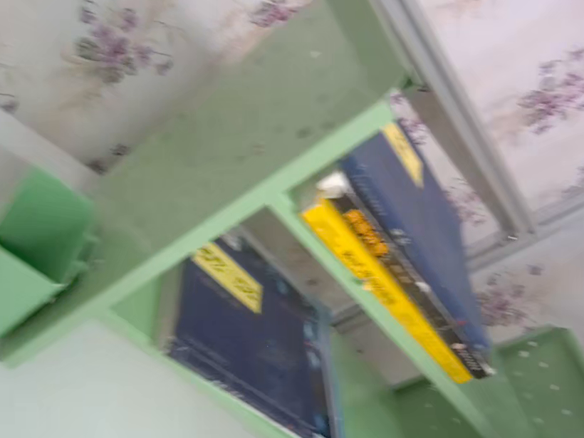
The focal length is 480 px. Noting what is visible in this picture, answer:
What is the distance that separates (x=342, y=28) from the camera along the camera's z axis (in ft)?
1.054

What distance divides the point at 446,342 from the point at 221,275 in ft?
0.619

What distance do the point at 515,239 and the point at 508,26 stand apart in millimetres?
372

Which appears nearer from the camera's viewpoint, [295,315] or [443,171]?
[295,315]

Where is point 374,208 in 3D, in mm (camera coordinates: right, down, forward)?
(45, -5, 286)

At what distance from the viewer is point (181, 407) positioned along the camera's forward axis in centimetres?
50.7

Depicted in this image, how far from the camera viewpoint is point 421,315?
12.98 inches

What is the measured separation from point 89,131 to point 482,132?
502 millimetres

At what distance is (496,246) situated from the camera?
0.891 m

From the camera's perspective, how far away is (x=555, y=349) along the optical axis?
0.633m

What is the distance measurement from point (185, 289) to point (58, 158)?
276 millimetres

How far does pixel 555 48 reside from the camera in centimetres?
66.5

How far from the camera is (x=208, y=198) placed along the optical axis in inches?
11.48

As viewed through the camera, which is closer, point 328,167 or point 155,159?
point 328,167

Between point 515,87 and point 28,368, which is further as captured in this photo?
point 515,87

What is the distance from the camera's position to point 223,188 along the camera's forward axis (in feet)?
0.939

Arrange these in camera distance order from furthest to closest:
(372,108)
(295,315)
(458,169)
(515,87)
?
(458,169)
(515,87)
(295,315)
(372,108)

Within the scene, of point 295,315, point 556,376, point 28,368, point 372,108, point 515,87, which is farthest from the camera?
point 515,87

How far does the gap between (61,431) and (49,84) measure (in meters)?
0.353

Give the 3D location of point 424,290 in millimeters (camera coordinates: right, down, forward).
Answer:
(82, 43, 319)

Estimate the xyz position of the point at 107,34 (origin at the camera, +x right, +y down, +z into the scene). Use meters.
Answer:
(-0.205, -0.190, 0.515)

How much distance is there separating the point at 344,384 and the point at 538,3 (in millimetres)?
481

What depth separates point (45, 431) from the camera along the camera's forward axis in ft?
1.197
